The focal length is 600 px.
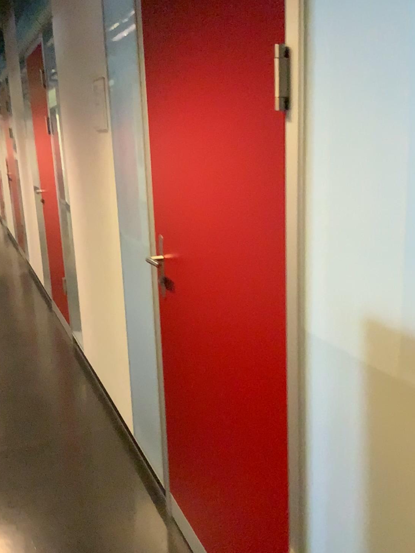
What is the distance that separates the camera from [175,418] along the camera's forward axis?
2194mm

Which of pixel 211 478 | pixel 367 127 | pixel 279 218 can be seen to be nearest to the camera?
pixel 367 127

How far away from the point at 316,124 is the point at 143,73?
109 cm

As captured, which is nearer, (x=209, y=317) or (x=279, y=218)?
(x=279, y=218)

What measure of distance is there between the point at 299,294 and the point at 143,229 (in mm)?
1218

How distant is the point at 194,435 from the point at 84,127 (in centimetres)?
185

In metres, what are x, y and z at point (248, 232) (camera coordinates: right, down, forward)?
(0.10, -0.10, 1.41)

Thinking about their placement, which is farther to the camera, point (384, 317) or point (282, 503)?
point (282, 503)

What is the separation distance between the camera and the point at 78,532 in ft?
7.49

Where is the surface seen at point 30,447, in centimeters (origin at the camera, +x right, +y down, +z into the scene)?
(-86, 83, 291)

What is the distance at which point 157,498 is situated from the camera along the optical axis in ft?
7.98

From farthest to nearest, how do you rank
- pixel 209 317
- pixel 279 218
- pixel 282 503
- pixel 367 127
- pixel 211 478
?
pixel 211 478, pixel 209 317, pixel 282 503, pixel 279 218, pixel 367 127

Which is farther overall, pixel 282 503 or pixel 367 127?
pixel 282 503

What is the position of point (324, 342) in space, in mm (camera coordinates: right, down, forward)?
(227, 128, 1169)

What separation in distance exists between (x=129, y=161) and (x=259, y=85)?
1168 millimetres

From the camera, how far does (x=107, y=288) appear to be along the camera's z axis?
317 centimetres

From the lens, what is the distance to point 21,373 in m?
3.83

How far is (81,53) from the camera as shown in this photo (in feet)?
9.96

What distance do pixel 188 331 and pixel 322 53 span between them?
1.04 metres

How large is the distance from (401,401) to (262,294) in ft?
1.55

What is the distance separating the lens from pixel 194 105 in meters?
1.62

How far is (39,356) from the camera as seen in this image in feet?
13.6

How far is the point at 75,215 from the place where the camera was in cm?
345
